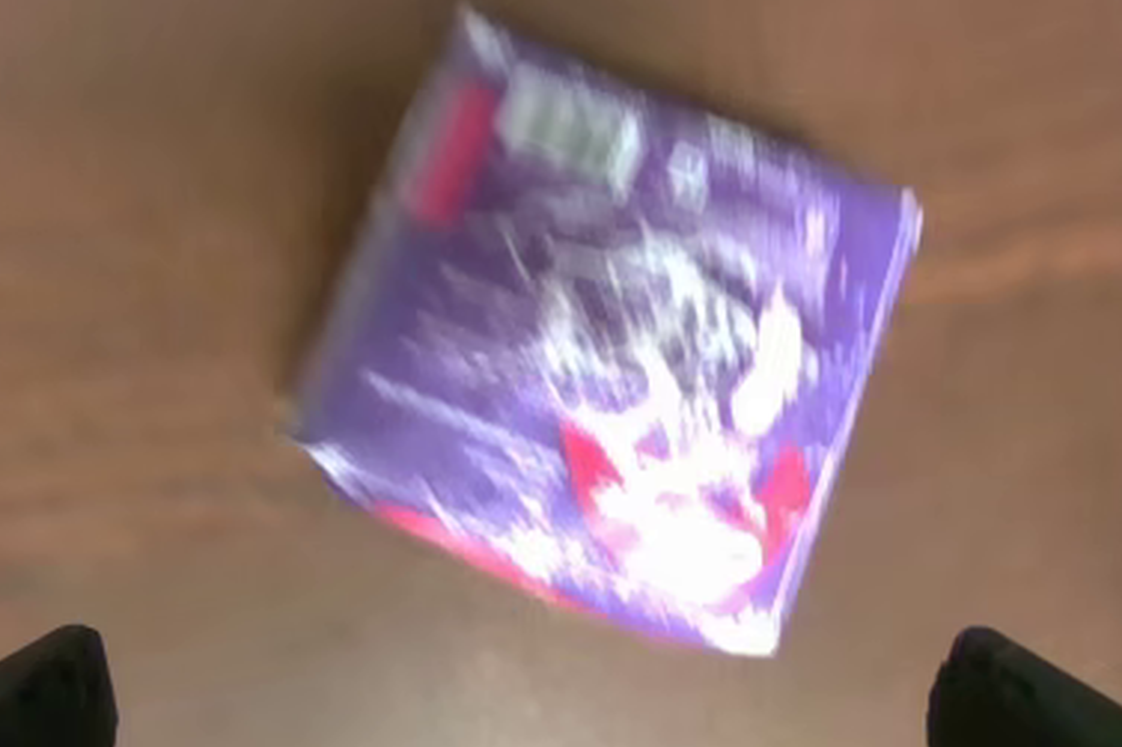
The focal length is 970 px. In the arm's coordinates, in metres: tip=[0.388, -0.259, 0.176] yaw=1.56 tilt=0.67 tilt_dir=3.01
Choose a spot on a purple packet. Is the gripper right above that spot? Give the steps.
Purple packet: at (593, 355)
Spot straight below the gripper: (452, 592)
Error right in the image ~ 0.029 m
Error up in the image ~ 0.056 m
Image right, in the arm's axes = (cos(yaw), sin(yaw)) = (cos(1.56), sin(1.56)) = (0.011, 1.000)
Image up, in the arm's axes = (-sin(yaw), cos(yaw)) = (-1.000, 0.011)
Move = error right * image right + error up * image up = 0.029 * (0.011, 1.000) + 0.056 * (-1.000, 0.011) = (-0.056, 0.030) m
Goal = tip + move = (0.388, -0.259) + (-0.056, 0.030) = (0.332, -0.229) m
Length of the move = sqrt((-0.056)**2 + 0.030**2) = 0.064 m
Lined up (within 0.02 m)? 0.064 >= 0.02, so no
